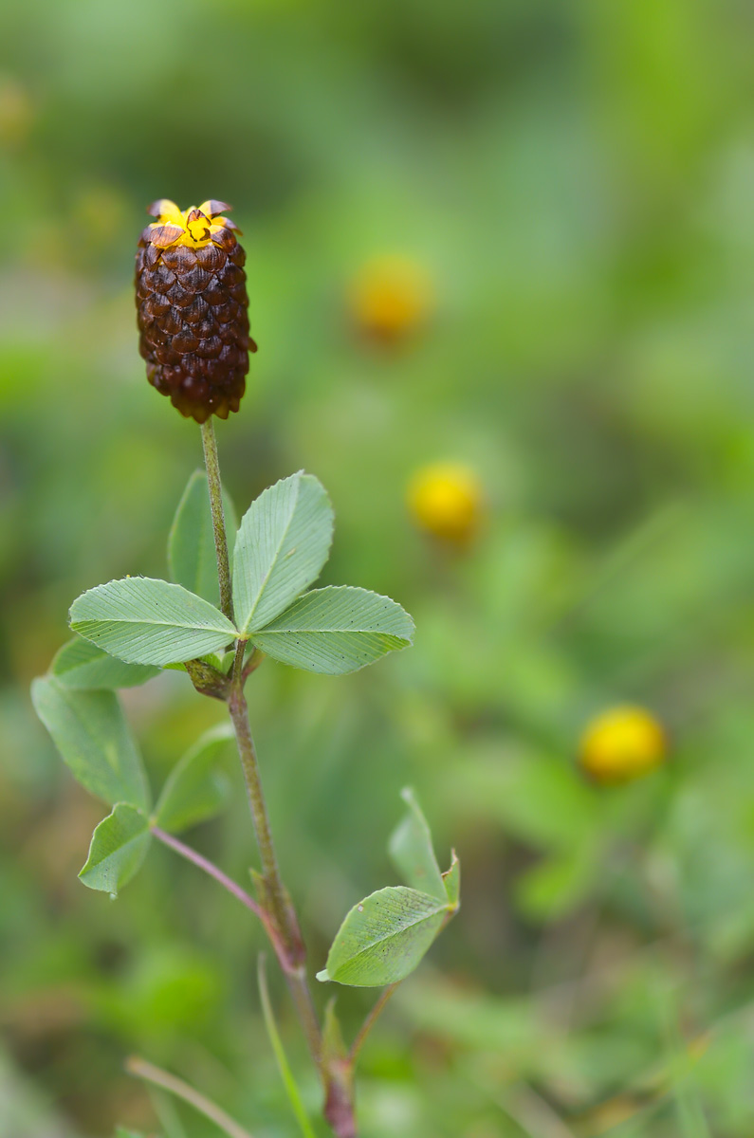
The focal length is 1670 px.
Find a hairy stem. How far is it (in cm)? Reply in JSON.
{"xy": [252, 778], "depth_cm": 16.3}
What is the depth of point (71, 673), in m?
0.176
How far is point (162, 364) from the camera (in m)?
0.154
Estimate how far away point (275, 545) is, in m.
0.161
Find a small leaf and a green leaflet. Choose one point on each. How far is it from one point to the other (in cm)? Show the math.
Small leaf: pixel (149, 621), depth: about 15.8 cm
Green leaflet: pixel (281, 548), depth: about 16.1 cm
Difference across the image: about 1.4 cm
Depth difference = 16.1 - 15.8 = 0.3 cm
Distance = sqrt(difference across the image^2 + depth difference^2) = sqrt(1.4^2 + 0.3^2) = 1.4 cm
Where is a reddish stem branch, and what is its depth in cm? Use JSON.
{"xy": [230, 889], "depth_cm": 17.2}
